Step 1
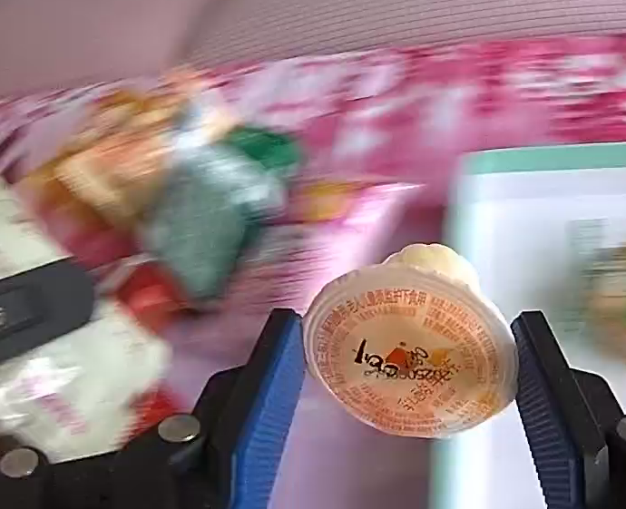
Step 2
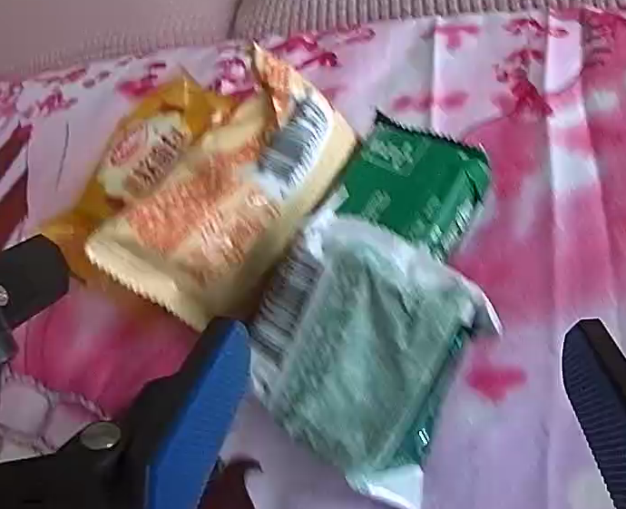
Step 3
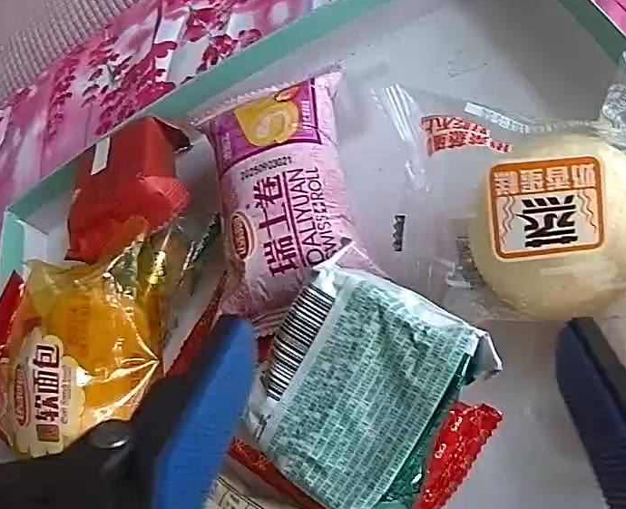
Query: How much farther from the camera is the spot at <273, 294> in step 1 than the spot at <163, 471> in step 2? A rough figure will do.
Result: 15 cm.
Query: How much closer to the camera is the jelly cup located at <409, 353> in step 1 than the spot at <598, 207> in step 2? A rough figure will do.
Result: 7 cm.
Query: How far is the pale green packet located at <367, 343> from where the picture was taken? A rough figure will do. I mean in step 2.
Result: About 14 cm.
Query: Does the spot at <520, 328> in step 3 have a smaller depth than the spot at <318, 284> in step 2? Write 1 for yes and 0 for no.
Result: 0
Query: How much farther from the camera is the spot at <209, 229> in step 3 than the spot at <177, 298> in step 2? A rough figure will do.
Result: 5 cm.
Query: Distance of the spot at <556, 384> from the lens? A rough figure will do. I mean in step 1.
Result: About 9 cm.
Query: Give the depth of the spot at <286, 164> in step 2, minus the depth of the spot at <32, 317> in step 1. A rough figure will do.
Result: 6 cm.
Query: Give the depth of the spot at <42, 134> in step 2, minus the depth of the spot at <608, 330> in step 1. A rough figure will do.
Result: 12 cm.
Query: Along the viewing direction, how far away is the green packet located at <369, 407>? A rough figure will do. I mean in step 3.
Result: About 14 cm.
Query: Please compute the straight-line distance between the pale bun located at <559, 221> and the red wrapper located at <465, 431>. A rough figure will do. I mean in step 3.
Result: About 7 cm.
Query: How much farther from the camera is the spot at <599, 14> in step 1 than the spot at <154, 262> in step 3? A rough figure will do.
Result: 14 cm.
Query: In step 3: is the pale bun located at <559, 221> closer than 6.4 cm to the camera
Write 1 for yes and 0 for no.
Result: 0
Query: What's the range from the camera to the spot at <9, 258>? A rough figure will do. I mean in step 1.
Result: About 13 cm.
